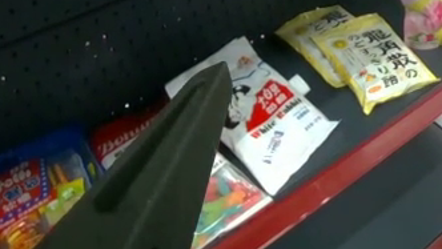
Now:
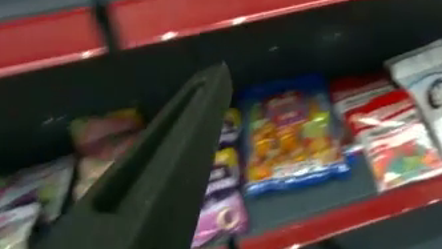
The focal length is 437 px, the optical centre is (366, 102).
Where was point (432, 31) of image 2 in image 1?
[220, 32]
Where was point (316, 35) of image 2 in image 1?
[42, 75]
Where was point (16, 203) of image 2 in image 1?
out of view
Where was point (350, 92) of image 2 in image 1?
[121, 139]
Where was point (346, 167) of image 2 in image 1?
hidden
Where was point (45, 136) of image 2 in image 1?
out of view
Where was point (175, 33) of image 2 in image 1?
out of view
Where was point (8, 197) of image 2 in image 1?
out of view
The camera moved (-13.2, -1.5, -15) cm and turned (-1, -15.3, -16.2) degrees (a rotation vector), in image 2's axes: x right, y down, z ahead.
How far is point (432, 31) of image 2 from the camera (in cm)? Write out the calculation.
In image 1: (220, 32)
Lens distortion: small
Without the rotation = (220, 32) rotated by (1, 15.3, 16.2) degrees = (365, 7)
Shift in x = 365 - 432 = -67 px
Pixels from centre = 365 - 366 = -1 px
Depth = (focal length × move right - pixels from centre × move ahead) / shift = (437 × (-13.2) - (-1) × (-15)) / (-67) = (-5768.4 - 15) / (-67) = -5783.4 / (-67) = 86.3 cm
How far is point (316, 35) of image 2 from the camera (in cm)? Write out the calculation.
In image 1: (42, 75)
Lens distortion: small
Without the rotation = (42, 75) rotated by (1, 15.3, 16.2) degrees = (212, 9)
Shift in x = 212 - 316 = -104 px
Pixels from centre = 212 - 366 = -154 px
Depth = (focal length × move right - pixels from centre × move ahead) / shift = (437 × (-13.2) - (-154) × (-15)) / (-104) = (-5768.4 - 2310) / (-104) = -8078.4 / (-104) = 77.7 cm
